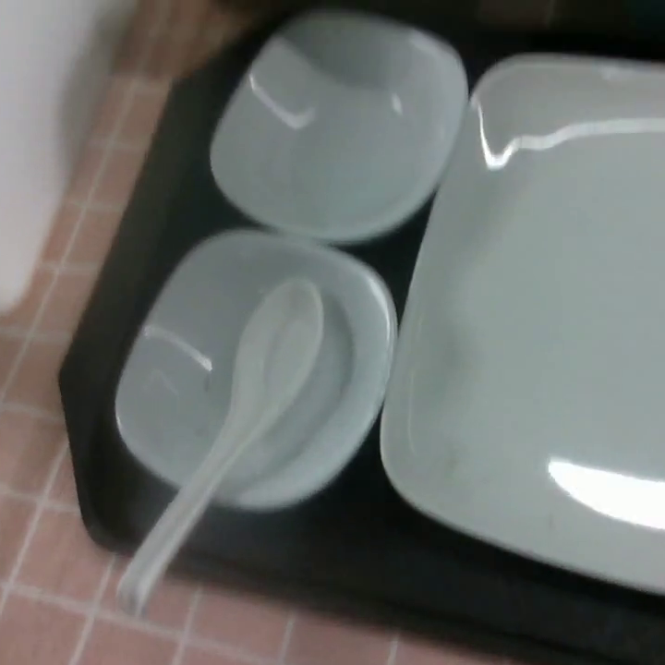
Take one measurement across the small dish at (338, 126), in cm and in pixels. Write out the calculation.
Real size ≈ 12.9 cm
Opposite edges: (235, 91), (446, 162)
Apparent size = sqrt((446 - 235)^2 + (162 - 91)^2) = 223 px
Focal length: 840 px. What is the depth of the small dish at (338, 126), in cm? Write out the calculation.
Depth = focal length * real size / apparent size = 840 * 12.9 / 223 = 48.6 cm
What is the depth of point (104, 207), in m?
0.509
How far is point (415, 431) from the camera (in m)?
0.415
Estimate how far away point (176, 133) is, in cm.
50.9
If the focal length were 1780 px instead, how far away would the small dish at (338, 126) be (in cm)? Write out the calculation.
Depth = focal length * real size / apparent size = 1780 * 12.9 / 223 = 103.0 cm
